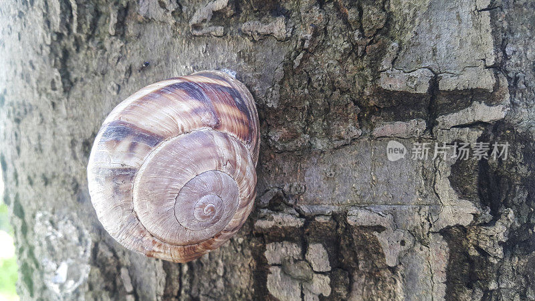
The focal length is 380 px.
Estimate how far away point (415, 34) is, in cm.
8.2
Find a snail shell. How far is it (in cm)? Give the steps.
Pixel: (177, 166)
Edges: (130, 249), (228, 75)
Span in pixels = √((228 - 130)² + (249 - 75)²) = 200 px
Actual span ≈ 3.9 cm
Depth = focal length · actual span / span in pixels = 380 · 3.9 / 200 = 7.4 cm
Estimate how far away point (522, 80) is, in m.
0.080
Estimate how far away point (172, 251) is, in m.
0.080
